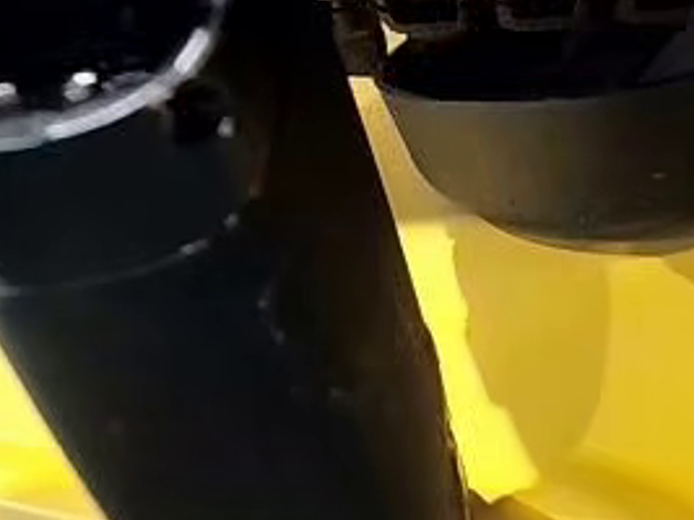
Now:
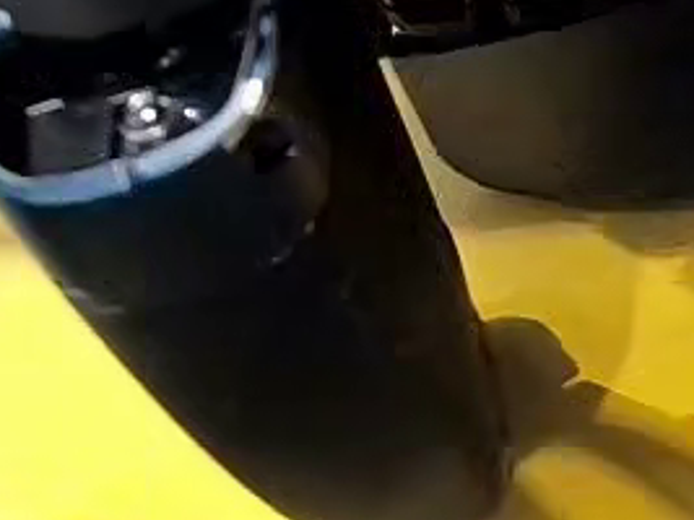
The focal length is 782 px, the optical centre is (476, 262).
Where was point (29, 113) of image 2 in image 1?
on the gripper
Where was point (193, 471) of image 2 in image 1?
hidden
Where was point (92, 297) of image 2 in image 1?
on the gripper
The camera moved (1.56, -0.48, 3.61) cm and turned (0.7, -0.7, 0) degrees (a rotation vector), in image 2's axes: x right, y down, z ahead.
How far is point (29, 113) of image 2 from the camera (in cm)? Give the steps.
Same point in image 1: it moves with the camera, so can't triangulate
Depth ≈ 6.1 cm
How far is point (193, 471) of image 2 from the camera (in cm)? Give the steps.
Same point in image 1: hidden, so can't triangulate
Depth ≈ 12.6 cm
